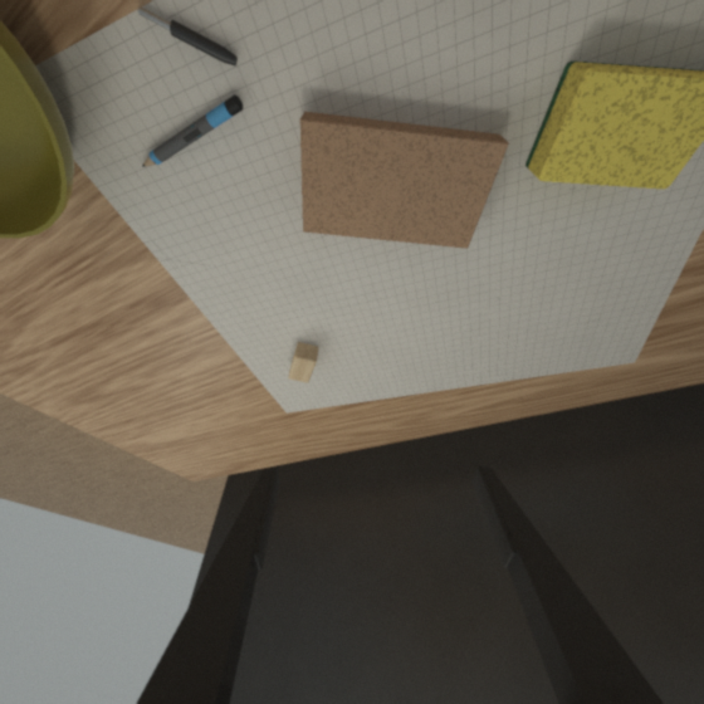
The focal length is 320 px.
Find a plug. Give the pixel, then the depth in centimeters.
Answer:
(191,38), 18.5 centimeters

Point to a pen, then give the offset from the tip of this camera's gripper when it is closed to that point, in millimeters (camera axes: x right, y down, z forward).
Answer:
(195, 131), offset (-117, -197, 102)

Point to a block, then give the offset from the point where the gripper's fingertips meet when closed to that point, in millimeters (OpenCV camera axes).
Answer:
(303, 362), offset (-66, -32, 252)

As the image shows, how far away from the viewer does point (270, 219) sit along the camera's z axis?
271 millimetres

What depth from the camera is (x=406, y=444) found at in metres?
0.664

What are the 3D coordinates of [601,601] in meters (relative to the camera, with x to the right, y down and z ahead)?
(0.319, 0.319, 0.403)

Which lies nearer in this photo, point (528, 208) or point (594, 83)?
point (594, 83)

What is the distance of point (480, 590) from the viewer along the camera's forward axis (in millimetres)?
463

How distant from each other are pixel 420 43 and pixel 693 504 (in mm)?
612

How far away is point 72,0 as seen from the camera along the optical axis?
0.181 m

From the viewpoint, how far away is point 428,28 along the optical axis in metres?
0.184

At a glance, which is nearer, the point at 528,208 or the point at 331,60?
the point at 331,60

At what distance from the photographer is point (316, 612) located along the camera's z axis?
1.782 ft

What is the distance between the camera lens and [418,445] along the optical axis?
651mm

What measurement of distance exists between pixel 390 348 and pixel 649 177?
256 mm

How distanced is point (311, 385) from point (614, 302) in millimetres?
360

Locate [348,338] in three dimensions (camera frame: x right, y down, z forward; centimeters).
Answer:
(-0.4, -1.6, 37.4)

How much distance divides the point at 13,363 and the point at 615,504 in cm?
86.9

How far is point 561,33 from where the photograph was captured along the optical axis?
7.24 inches

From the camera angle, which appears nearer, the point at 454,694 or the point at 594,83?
the point at 594,83

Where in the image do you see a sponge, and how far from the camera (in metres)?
[620,126], 0.190 metres

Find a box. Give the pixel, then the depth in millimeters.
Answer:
[395, 179], 223 millimeters
